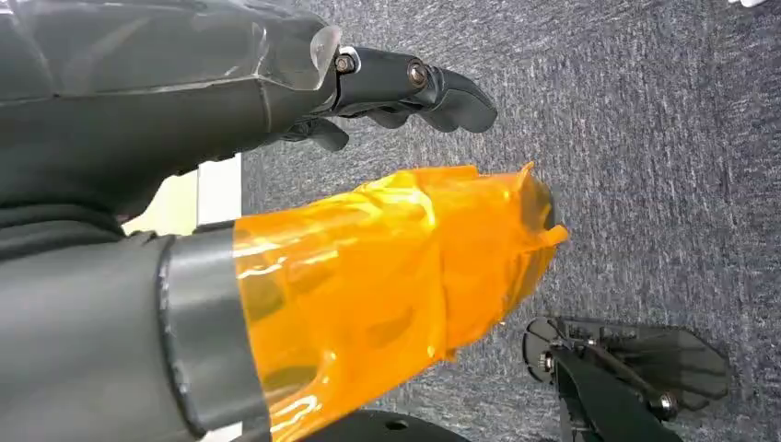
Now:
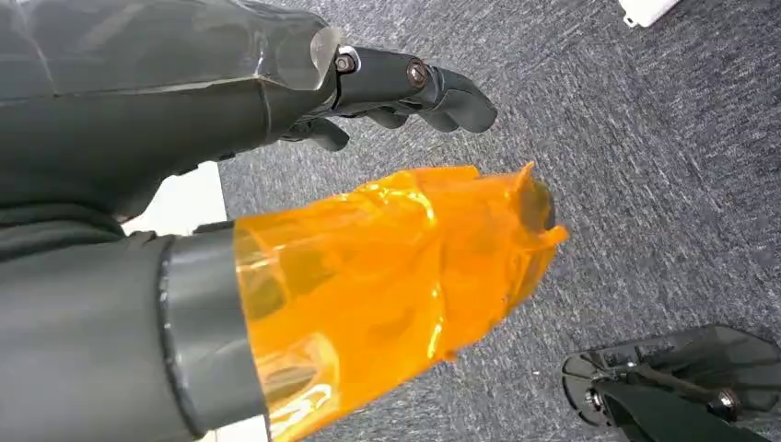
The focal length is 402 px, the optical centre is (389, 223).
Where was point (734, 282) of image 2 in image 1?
[716, 296]
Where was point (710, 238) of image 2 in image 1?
[712, 250]
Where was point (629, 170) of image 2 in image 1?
[661, 161]
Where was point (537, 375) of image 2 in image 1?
[502, 325]
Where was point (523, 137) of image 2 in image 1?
[567, 95]
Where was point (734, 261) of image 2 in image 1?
[724, 278]
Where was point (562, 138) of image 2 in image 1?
[606, 108]
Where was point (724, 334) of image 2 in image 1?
[685, 339]
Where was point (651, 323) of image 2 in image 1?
[623, 310]
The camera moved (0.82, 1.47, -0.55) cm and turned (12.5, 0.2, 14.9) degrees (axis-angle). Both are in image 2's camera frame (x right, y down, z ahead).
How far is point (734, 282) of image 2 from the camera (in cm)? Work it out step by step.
Same point in image 1: (716, 296)
Lens distortion: small
Without the rotation = (716, 296) rotated by (-12.5, -0.2, -14.9) degrees = (747, 297)
Shift in y = 297 − 282 = 15 px
Pixels from centre = 297 − 223 = 74 px
Depth = (focal length × move down − pixels from centre × move ahead) / shift = (402 × 1.47 − 74 × (-0.55)) / 15 = (590.94 − (-40.7)) / 15 = 631.64 / 15 = 42.1 cm
